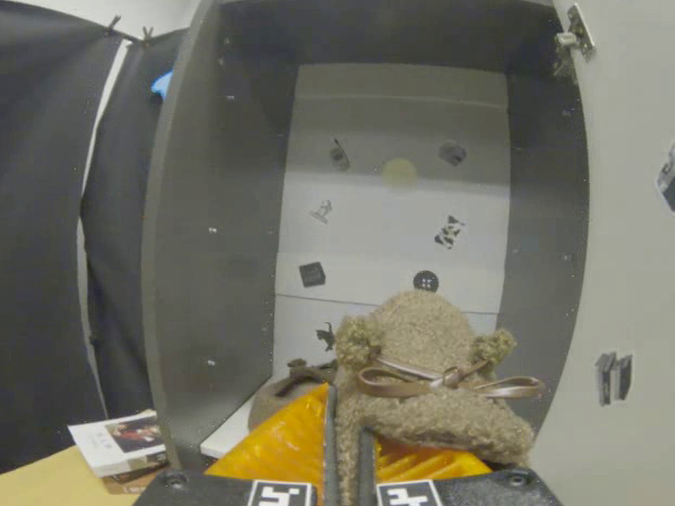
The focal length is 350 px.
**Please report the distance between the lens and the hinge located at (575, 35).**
7.7 inches.

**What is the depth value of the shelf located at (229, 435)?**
13.4 inches.

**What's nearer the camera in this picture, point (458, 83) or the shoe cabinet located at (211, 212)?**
The shoe cabinet located at (211, 212).

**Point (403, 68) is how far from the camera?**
19.4 inches.

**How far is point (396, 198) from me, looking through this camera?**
20.5 inches.

